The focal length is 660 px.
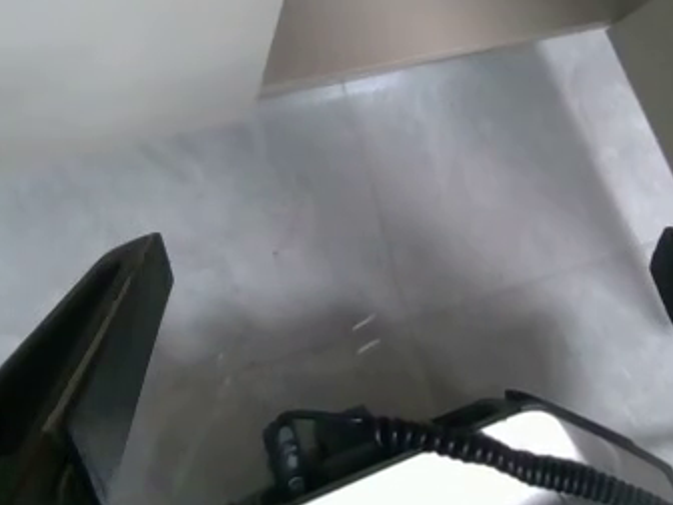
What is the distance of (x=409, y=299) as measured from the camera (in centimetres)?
69.9

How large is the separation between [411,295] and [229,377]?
21.0 cm

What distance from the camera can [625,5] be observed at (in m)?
0.613

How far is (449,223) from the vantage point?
703 millimetres

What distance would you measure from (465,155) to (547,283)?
177 millimetres

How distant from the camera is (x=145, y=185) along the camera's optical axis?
0.635m

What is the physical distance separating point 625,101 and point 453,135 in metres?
0.230

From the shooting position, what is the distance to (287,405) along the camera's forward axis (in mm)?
664

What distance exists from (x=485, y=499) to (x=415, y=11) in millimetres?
405

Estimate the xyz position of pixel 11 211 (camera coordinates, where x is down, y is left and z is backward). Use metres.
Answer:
(-0.037, 0.297, -0.608)

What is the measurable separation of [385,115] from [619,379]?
16.43 inches

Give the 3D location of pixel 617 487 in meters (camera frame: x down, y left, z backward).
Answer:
(0.180, -0.216, -0.479)

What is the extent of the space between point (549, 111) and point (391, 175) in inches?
7.74

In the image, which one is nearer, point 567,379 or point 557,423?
point 557,423

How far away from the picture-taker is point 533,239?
0.729 m

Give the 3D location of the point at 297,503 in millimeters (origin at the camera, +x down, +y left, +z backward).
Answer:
(163, 25, -415)

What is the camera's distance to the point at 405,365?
696mm

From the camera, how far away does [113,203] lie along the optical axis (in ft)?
2.062

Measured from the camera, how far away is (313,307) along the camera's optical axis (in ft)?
2.214

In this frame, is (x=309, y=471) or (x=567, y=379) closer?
(x=309, y=471)

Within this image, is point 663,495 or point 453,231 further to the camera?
point 453,231
